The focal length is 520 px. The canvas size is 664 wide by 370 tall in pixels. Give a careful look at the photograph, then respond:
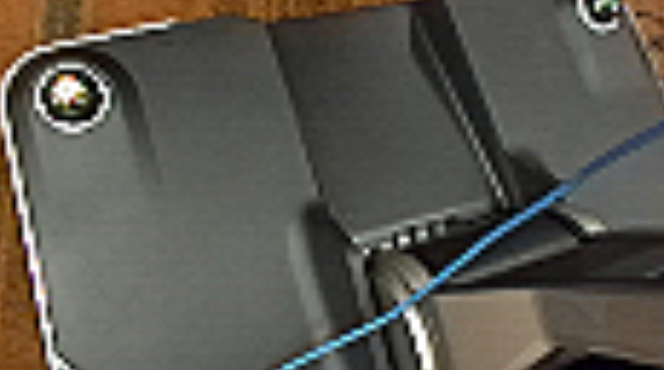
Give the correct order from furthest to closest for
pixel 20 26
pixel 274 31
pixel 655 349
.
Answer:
pixel 20 26
pixel 274 31
pixel 655 349

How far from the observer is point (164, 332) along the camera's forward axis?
1.261 feet

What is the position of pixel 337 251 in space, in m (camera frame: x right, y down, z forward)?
(0.004, 0.052, 0.406)

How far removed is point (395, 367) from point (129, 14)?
579 mm

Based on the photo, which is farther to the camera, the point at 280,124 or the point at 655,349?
the point at 280,124

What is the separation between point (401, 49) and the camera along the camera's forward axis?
1.779ft

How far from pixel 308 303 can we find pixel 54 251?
194 mm

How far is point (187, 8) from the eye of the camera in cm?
72.5

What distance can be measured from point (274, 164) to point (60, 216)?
168mm

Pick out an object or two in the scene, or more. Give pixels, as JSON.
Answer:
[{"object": "thin blue cable", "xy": [487, 239]}]

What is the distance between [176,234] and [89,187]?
7.4 cm

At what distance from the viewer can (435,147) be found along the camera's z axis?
51.7 cm

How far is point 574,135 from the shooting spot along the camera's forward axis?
53.0 cm

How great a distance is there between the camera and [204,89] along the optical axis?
0.437 m

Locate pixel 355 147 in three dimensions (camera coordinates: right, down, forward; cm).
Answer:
(2.1, -3.5, 49.5)

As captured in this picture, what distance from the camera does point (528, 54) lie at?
540 mm

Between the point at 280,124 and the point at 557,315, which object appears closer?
the point at 557,315

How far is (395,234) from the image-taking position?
1.571 feet
